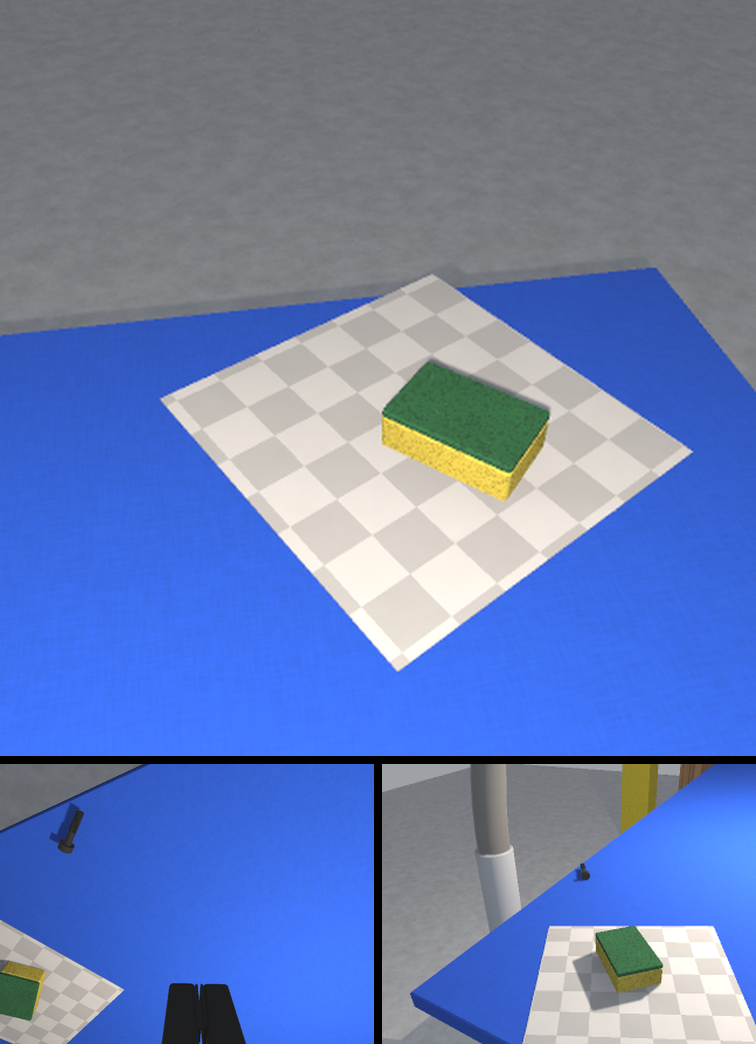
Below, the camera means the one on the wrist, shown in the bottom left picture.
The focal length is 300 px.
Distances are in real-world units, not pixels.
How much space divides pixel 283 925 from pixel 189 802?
238mm

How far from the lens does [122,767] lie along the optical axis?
104.4 cm

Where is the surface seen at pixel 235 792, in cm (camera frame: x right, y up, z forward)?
(5.8, 13.4, 36.7)

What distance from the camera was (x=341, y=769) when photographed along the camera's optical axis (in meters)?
0.361

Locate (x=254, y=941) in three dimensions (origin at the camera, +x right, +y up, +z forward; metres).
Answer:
(0.108, -0.061, 0.483)

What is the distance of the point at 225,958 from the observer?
1.634ft

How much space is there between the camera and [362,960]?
0.514 meters

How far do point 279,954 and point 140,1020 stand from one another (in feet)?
0.948

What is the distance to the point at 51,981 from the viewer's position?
50.6 cm

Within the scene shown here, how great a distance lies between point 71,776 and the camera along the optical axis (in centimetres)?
104.8

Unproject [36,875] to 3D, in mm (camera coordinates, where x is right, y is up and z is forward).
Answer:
(-209, 40, 406)

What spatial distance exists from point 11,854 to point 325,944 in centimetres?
48.8

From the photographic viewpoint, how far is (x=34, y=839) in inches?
14.98

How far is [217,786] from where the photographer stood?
14.24 inches

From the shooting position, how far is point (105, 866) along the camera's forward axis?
15.95 inches
